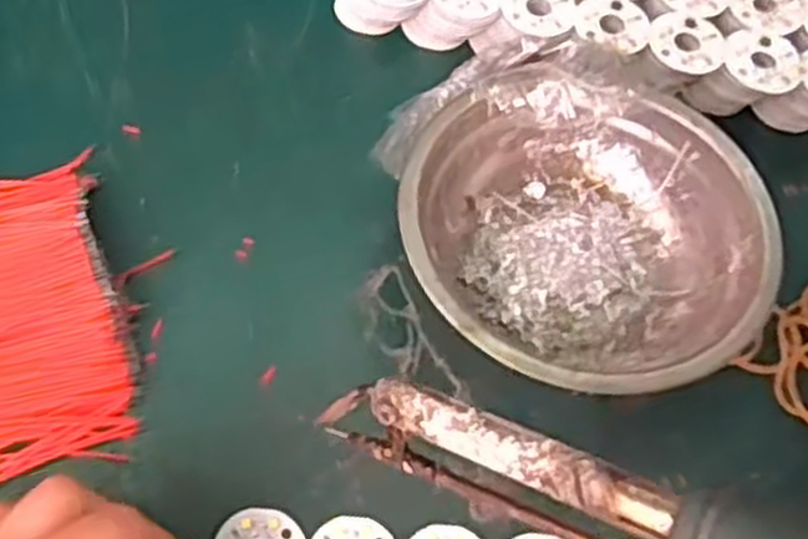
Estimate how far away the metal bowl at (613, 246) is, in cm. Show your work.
Endpoints: (397, 225), (779, 225)
Actual size ≈ 14.2 cm
Size in pixels = 779 - 397 = 382 px
Focal length ≈ 940 px
Depth = focal length * actual size / size in pixels = 940 * 14.2 / 382 = 34.9 cm
